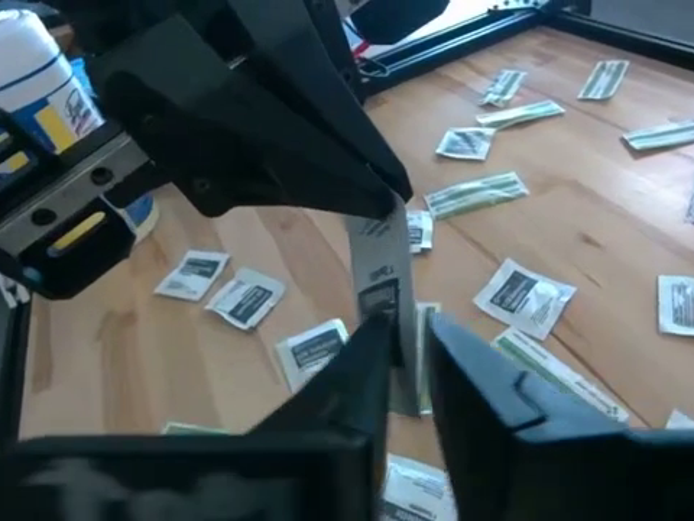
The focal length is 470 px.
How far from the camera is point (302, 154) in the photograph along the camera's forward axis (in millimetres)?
107

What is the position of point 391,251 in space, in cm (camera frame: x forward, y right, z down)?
(11.0, 1.0, -0.2)

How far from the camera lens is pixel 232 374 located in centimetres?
34.9

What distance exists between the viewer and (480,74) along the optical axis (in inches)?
23.43

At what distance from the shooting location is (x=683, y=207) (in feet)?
1.18

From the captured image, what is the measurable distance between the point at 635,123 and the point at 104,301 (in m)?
0.54

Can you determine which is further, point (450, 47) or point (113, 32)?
point (450, 47)

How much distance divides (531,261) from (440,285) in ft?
0.24

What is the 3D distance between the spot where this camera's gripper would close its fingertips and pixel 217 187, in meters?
0.08

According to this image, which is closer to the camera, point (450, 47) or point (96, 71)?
point (96, 71)

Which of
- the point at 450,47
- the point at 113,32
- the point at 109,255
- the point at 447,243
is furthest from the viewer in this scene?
the point at 450,47

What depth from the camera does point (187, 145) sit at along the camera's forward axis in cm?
13.6

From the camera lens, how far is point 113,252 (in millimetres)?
167

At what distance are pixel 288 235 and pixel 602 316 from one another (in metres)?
0.28

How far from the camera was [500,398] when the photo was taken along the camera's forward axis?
0.07m

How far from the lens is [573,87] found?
52.5cm

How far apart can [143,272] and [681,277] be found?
0.45 m

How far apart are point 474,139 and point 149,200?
0.35 metres

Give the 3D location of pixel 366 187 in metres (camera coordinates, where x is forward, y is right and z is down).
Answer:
(0.101, 0.004, -0.016)

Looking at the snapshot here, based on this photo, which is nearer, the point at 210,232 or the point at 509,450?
the point at 509,450

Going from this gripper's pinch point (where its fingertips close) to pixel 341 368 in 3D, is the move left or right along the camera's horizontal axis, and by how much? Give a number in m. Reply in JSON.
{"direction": "left", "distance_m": 0.017}

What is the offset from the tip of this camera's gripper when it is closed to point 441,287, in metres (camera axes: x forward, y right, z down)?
(0.252, 0.057, 0.003)

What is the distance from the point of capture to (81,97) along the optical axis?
423mm

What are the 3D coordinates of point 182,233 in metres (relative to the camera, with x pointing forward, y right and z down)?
(0.491, -0.167, -0.028)

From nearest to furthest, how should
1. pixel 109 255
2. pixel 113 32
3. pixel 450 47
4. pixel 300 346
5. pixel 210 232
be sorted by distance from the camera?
pixel 113 32 → pixel 109 255 → pixel 300 346 → pixel 210 232 → pixel 450 47

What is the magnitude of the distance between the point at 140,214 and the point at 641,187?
472 mm

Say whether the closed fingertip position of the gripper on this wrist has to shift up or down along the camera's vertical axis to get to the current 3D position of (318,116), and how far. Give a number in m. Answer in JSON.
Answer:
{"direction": "up", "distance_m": 0.051}
